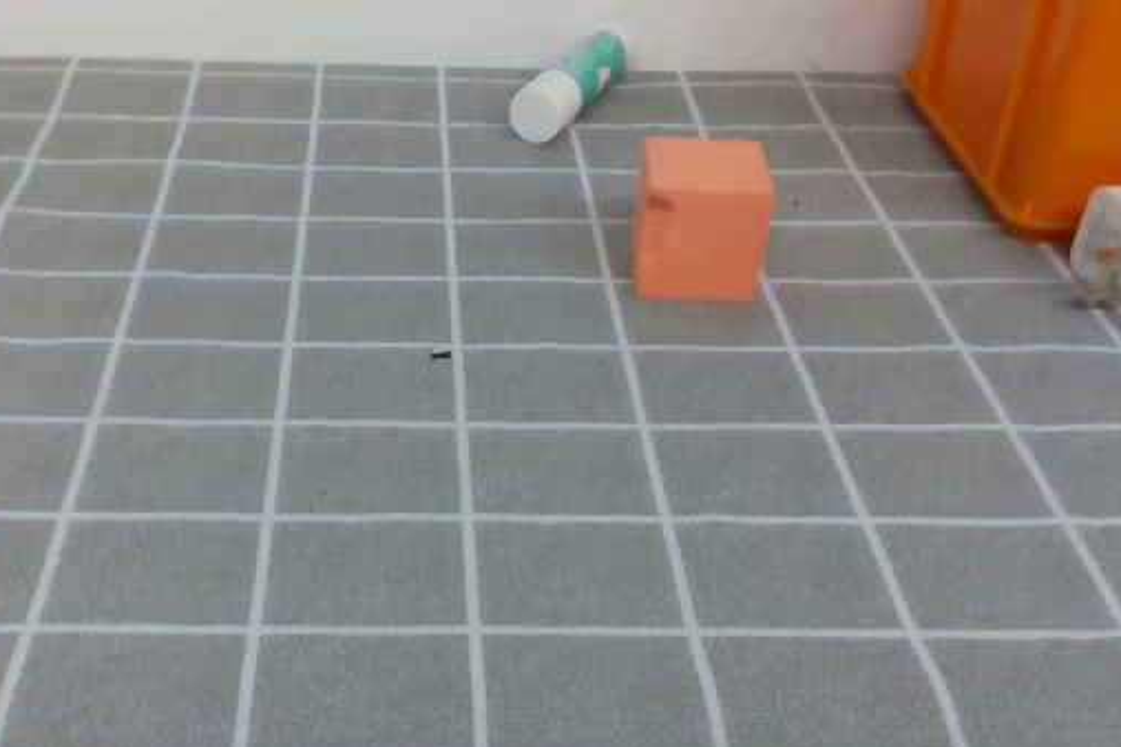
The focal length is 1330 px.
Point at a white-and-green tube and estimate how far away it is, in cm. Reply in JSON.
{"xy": [545, 109], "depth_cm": 51.9}
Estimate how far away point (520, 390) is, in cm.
38.7
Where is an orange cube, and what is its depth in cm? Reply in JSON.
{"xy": [706, 197], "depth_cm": 40.7}
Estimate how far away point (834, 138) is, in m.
0.530
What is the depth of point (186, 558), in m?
0.330
